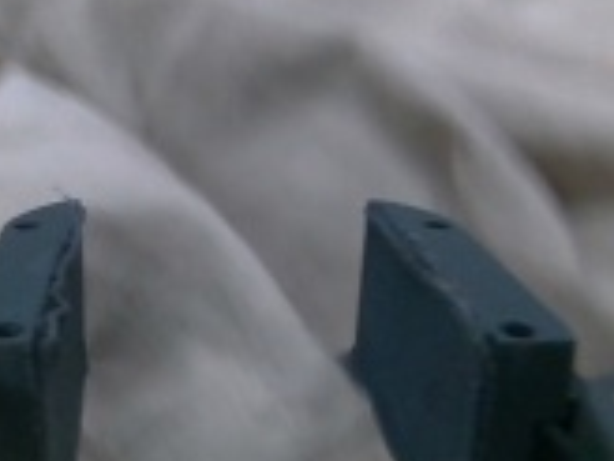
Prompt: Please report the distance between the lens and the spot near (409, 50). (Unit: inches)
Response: 8.1 inches from the camera.

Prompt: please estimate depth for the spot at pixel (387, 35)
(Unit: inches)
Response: Approximately 8.2 inches.

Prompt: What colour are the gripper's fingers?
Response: Dark blue-grey

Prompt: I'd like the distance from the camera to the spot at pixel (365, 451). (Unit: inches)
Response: I'd estimate 5.6 inches.

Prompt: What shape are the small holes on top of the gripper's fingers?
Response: Round

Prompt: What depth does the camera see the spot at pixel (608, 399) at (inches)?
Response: 3.0 inches from the camera.

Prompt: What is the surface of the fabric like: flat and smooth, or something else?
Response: Wrinkled, with soft folds

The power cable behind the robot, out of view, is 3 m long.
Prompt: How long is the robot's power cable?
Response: The power cable is 3 m long.

